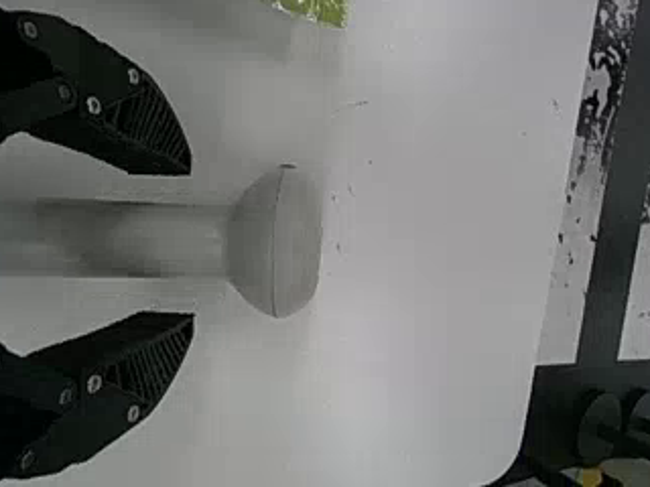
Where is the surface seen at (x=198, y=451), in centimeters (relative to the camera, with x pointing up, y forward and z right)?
(-11.5, 24.4, -7.0)

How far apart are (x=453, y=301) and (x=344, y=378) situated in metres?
0.101

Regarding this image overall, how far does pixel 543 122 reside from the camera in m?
0.347

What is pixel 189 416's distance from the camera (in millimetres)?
240

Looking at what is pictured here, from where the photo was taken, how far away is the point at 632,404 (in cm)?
197.5

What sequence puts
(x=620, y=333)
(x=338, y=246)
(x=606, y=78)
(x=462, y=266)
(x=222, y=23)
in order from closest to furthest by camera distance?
(x=222, y=23) < (x=338, y=246) < (x=462, y=266) < (x=606, y=78) < (x=620, y=333)

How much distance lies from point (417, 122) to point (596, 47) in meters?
1.716

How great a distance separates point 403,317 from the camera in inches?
11.88

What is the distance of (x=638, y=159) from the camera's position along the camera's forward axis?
1.798 m

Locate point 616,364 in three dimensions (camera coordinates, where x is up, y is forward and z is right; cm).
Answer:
(-53.2, 188.9, 128.1)

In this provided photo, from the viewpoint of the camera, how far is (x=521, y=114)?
13.15 inches

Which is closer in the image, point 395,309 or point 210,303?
point 210,303

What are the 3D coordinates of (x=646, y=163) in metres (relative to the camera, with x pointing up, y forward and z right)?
(0.344, 1.832, 1.378)

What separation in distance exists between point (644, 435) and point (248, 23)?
8.383ft

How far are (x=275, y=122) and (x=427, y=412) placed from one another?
0.765 feet

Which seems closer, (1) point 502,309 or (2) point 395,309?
(2) point 395,309

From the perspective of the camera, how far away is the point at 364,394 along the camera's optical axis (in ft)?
0.964

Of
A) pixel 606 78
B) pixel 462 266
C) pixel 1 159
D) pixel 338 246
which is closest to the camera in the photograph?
pixel 1 159

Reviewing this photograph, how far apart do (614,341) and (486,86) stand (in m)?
1.995

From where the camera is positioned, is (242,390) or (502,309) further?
(502,309)

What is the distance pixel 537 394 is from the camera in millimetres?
1628

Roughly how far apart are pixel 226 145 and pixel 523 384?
318mm

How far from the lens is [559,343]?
165.8 cm
